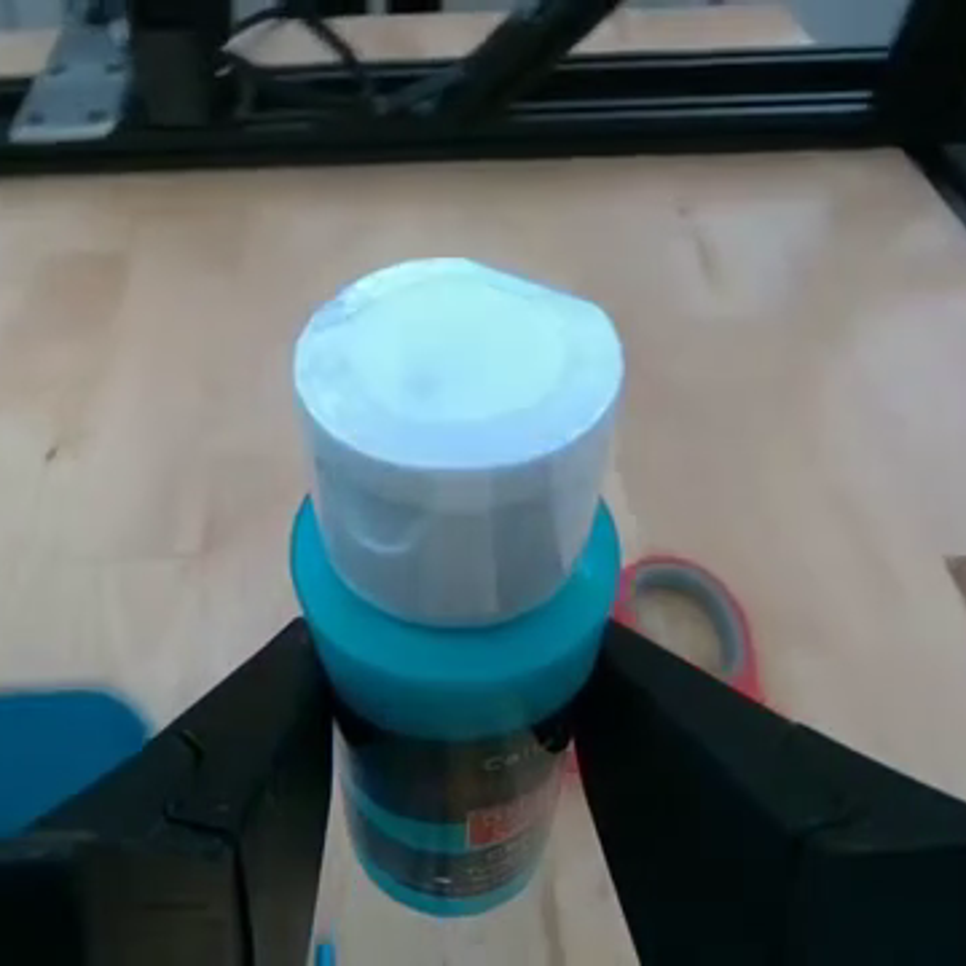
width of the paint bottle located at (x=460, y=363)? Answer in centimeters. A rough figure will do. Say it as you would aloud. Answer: Three centimetres.
